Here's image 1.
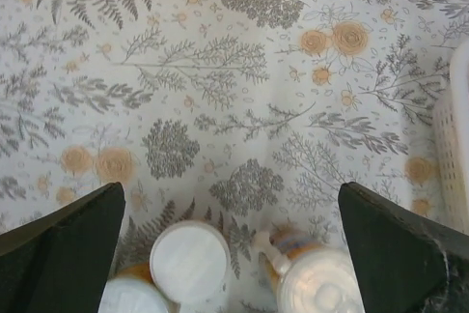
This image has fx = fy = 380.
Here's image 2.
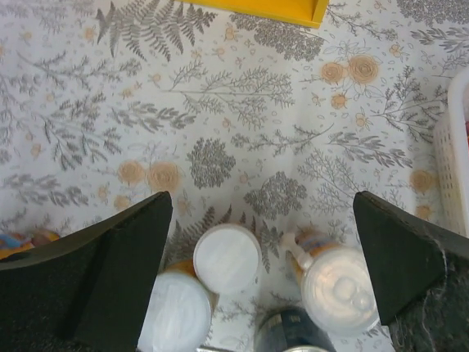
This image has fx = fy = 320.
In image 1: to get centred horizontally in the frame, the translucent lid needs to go left.
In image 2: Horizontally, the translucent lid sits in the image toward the right.
